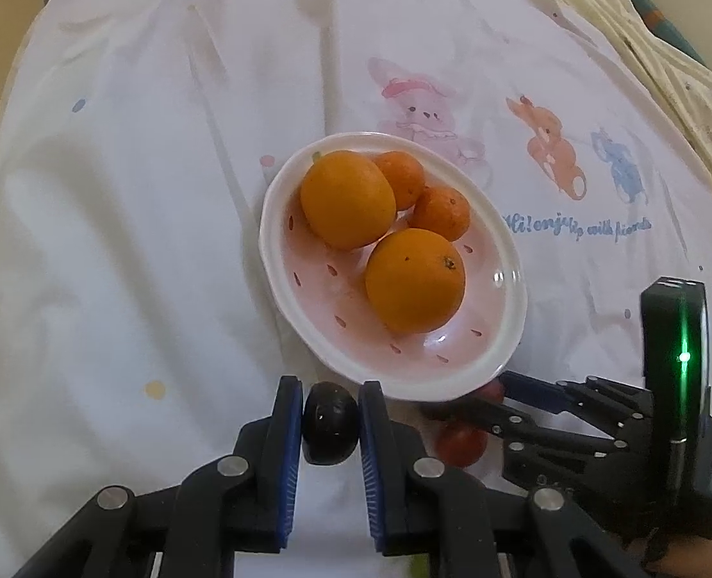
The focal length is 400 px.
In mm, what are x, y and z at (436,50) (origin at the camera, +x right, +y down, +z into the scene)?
(96, -270, 384)

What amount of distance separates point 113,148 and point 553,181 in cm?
39.2

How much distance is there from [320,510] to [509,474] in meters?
0.10

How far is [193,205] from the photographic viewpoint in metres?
0.22

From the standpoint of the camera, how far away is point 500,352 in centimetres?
25.5

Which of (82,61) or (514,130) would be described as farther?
(514,130)

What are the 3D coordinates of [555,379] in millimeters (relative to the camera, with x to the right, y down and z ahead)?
(161, 71, 282)

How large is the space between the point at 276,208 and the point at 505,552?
215 millimetres

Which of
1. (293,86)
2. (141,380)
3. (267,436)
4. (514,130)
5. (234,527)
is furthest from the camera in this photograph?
(514,130)

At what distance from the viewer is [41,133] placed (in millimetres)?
178

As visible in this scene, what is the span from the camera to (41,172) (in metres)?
0.18

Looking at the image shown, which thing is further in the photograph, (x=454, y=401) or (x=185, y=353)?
(x=454, y=401)

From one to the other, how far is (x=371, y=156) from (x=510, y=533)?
0.881 ft

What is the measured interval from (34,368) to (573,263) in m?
0.42

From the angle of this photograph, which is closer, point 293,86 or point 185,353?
point 185,353

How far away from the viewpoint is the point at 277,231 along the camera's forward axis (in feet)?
0.76

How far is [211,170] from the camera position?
0.23 metres

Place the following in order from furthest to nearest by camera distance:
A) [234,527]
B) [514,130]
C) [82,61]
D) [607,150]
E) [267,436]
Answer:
[607,150]
[514,130]
[82,61]
[267,436]
[234,527]

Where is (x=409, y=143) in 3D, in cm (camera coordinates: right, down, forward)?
(4.3, -11.5, 29.8)

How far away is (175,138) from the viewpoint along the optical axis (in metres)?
0.23

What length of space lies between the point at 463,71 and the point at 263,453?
43.9 cm

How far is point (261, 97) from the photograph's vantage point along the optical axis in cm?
27.1

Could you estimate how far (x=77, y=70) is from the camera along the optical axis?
19.5 centimetres
